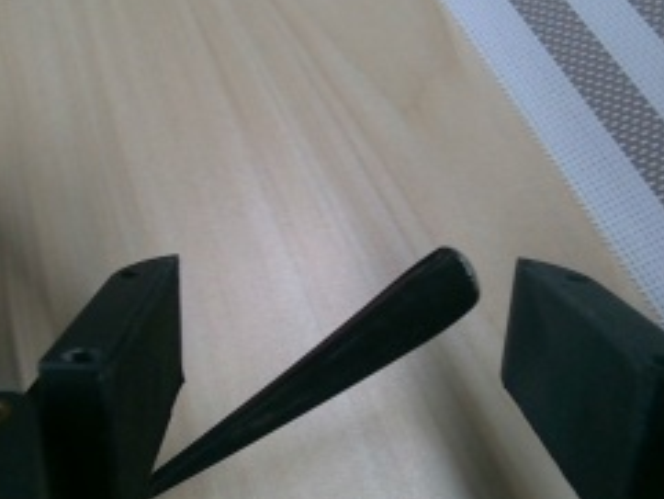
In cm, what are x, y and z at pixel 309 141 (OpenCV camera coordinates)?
(-0.7, -3.3, 18.6)

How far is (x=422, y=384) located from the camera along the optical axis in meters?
0.155

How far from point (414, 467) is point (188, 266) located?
92 millimetres

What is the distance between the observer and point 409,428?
15.4 cm

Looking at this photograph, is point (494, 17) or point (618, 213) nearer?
point (618, 213)

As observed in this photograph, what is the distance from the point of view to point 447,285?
0.276ft

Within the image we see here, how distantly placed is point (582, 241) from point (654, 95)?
4.0cm

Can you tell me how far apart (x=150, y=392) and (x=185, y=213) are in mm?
119

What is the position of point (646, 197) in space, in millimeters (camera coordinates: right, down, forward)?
(74, -12, 148)

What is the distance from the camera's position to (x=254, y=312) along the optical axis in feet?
0.583

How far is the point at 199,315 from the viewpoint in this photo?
0.184m

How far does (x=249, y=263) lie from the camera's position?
0.601ft

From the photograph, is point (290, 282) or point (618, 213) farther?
point (290, 282)

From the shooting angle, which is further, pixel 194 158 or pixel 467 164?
pixel 194 158

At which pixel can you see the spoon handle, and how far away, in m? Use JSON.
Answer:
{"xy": [389, 318], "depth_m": 0.091}

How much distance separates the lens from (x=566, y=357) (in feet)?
0.274

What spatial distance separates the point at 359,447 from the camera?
0.157 meters

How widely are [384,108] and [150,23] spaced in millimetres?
108
